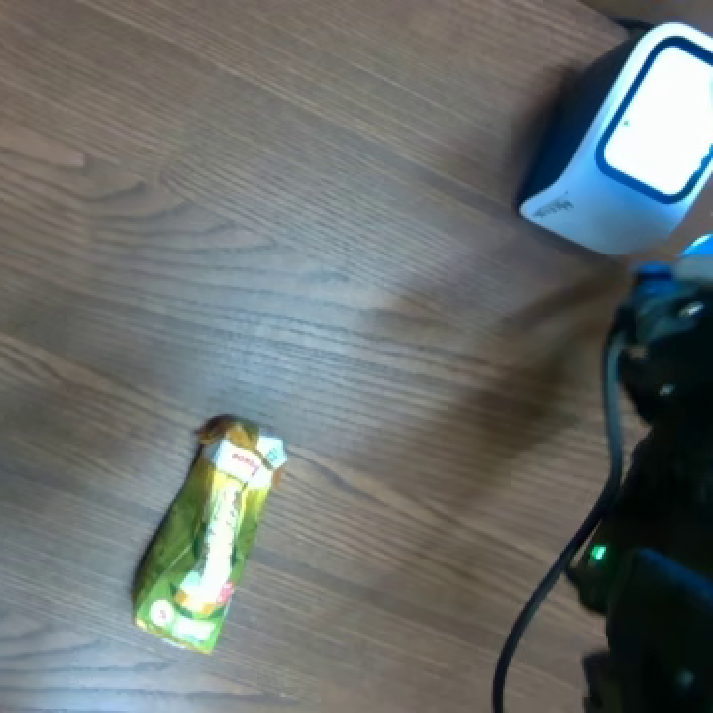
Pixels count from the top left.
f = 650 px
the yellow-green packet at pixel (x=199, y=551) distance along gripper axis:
219 millimeters.
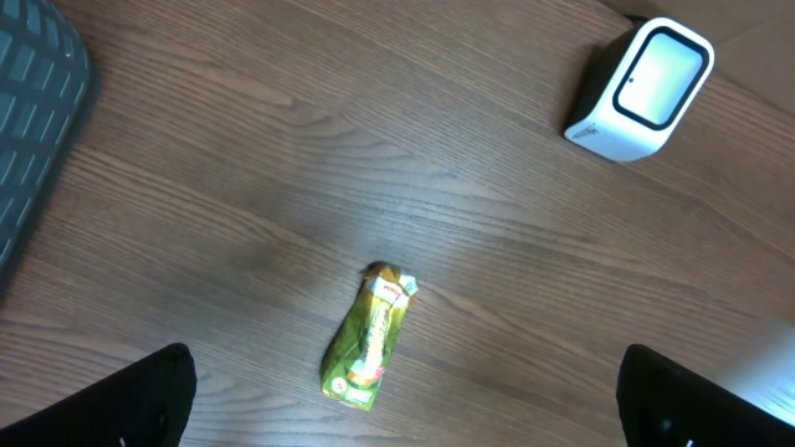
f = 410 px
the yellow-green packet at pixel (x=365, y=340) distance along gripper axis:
222 millimeters.
